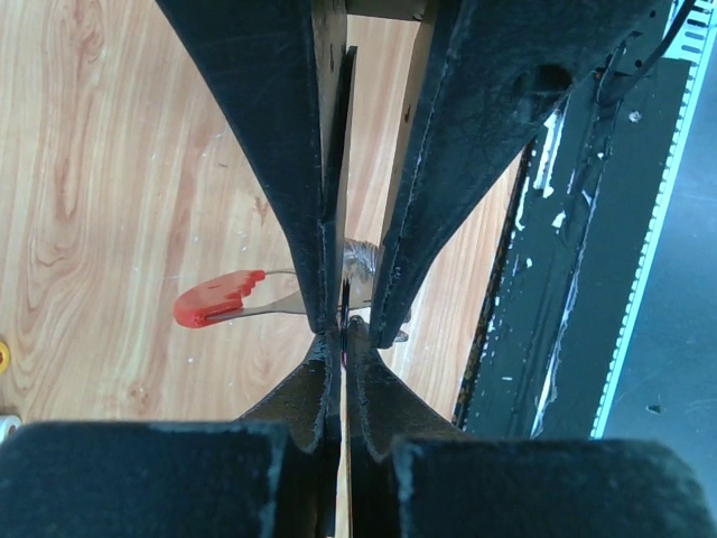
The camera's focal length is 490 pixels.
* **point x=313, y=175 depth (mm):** 82
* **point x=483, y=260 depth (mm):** 422
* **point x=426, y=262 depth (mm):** 99
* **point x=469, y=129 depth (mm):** 72
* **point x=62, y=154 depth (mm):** 386
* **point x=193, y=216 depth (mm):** 400
